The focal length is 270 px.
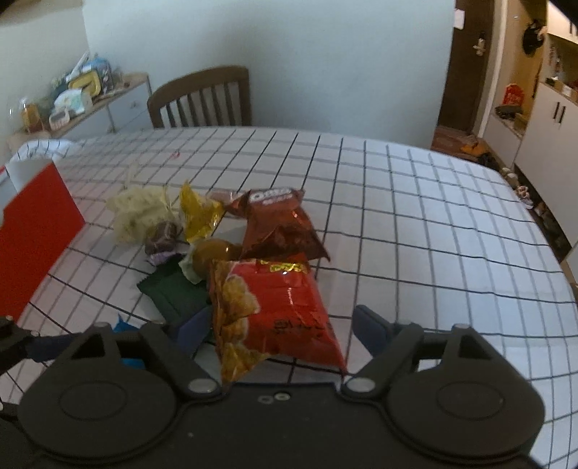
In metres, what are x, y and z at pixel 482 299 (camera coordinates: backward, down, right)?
(-0.210, 0.053, 0.197)

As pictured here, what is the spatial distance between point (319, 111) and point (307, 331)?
3.510 feet

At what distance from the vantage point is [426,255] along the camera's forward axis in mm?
250

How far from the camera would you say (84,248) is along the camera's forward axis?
27.2 centimetres

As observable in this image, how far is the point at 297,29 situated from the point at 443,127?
86.09 inches

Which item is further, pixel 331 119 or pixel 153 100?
pixel 331 119

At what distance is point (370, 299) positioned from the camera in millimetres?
222

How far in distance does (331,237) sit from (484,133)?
113.13 inches

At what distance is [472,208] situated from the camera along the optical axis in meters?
0.300

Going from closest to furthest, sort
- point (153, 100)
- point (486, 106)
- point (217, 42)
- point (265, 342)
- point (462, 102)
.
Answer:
point (265, 342), point (153, 100), point (217, 42), point (486, 106), point (462, 102)

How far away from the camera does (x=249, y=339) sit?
0.137m

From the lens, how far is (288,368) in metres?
0.184

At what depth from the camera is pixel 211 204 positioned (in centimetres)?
28.0

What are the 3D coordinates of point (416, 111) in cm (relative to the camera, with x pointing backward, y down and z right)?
(-91.2, -55.6, 54.4)

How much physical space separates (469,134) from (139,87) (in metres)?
2.940

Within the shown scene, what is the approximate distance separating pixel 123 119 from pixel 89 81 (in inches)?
10.62

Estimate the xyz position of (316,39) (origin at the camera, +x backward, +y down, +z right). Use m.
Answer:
(-0.779, -0.769, 0.119)

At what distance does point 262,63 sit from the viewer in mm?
884

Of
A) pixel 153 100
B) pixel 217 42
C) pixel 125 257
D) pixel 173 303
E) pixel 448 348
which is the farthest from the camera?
pixel 217 42

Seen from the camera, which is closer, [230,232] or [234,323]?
[234,323]

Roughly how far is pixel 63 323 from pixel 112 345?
0.750ft

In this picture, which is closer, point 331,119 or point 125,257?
point 125,257

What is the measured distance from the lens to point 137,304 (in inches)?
8.72
